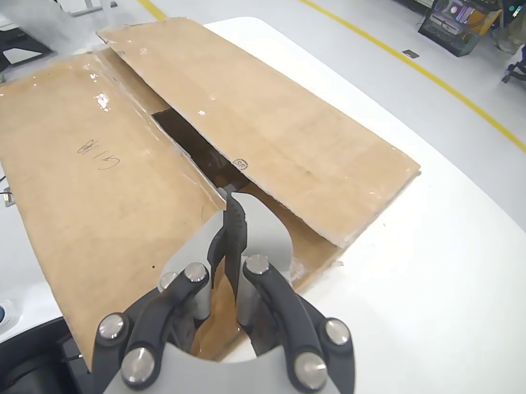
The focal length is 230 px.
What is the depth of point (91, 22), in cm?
171.4
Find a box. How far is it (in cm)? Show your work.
Position in the image: (117, 145)
Endpoints: (25, 226), (338, 110)
Apparent size = √((338 - 25)² + (226 - 110)²) = 334 px
Real size ≈ 25.6 cm
Distance from the camera = focal length × real size / apparent size = 230 × 25.6 / 334 = 17.6 cm
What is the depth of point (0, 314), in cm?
47.6
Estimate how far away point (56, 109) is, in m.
0.213
